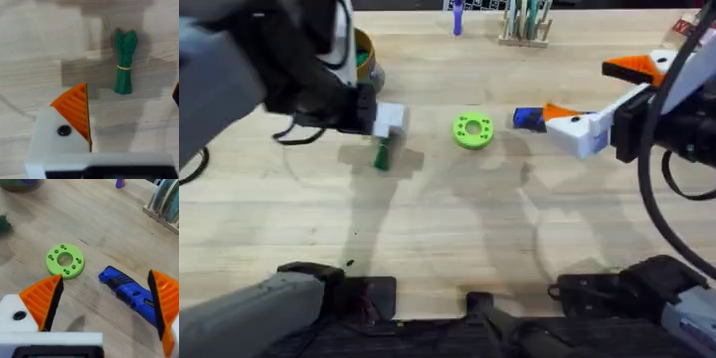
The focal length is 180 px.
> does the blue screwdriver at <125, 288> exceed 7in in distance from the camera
yes
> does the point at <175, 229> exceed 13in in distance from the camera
yes
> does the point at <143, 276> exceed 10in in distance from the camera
yes
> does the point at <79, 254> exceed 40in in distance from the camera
no
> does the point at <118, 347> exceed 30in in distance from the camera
no
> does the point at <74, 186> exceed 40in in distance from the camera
no
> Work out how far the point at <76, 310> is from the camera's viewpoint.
around 15.9in
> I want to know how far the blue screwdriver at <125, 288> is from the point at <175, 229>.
around 10.3in
